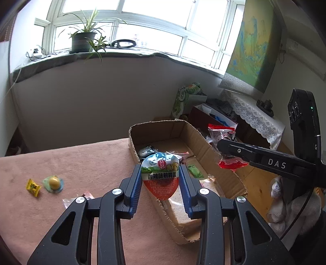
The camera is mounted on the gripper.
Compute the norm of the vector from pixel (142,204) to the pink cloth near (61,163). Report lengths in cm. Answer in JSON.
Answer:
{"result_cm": 20.5}
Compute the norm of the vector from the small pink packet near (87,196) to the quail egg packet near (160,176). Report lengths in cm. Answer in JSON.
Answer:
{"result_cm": 17.3}
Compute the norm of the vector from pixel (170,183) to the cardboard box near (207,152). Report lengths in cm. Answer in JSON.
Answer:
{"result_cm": 20.7}
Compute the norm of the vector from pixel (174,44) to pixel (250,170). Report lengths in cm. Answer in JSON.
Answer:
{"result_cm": 160.8}
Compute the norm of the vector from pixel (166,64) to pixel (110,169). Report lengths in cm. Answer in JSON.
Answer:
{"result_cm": 67.0}
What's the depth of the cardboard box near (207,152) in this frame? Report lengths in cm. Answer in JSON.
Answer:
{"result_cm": 29.0}
